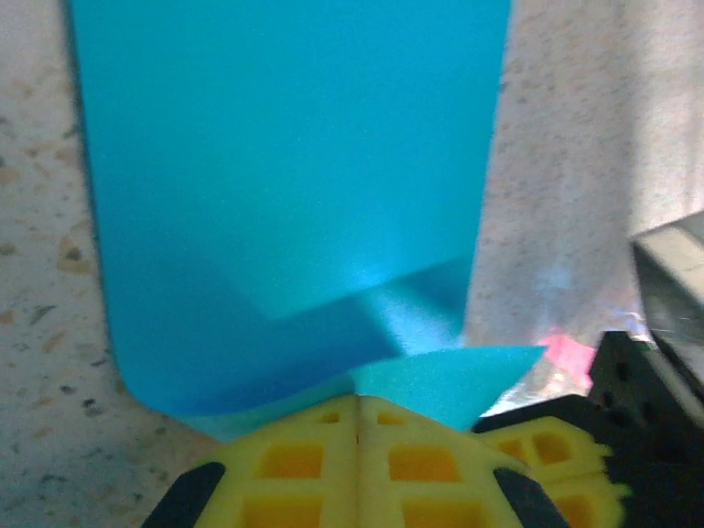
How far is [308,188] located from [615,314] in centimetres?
25.3

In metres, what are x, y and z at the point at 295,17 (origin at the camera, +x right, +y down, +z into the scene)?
(-0.011, -0.046, 0.079)

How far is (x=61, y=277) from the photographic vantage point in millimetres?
63

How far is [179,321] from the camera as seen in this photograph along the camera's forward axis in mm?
77

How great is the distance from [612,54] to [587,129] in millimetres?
35

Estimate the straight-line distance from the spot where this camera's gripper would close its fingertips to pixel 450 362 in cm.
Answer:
3.9

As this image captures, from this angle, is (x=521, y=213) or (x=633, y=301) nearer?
(x=521, y=213)

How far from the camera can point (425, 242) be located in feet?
0.394

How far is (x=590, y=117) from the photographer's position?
18.0 cm

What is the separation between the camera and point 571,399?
139mm

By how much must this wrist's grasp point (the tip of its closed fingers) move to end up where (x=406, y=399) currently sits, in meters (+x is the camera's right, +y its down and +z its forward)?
(0.013, 0.002, 0.019)

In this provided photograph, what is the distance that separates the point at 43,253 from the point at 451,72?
10.1cm

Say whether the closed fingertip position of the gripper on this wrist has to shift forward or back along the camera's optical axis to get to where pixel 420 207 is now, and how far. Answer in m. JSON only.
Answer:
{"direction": "forward", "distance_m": 0.023}

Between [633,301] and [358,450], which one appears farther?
[633,301]

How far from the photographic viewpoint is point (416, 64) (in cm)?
10.3

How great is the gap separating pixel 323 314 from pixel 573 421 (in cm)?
9.1

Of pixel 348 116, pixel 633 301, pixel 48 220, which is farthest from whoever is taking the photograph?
pixel 633 301

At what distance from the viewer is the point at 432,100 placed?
0.110 metres

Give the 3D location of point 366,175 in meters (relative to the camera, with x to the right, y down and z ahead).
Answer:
(0.003, -0.021, 0.100)

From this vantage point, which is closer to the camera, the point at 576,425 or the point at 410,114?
the point at 410,114

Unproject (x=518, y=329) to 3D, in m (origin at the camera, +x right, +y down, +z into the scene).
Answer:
(0.068, 0.027, 0.174)

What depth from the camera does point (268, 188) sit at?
84mm

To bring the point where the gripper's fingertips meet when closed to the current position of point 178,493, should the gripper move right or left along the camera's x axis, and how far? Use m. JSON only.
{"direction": "left", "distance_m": 0.025}

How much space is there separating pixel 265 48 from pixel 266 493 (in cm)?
7.3

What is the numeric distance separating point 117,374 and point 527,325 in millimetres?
156

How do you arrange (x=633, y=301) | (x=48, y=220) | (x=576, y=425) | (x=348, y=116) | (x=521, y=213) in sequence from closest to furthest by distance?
(x=48, y=220)
(x=348, y=116)
(x=576, y=425)
(x=521, y=213)
(x=633, y=301)

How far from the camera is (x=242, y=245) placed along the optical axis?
3.25 inches
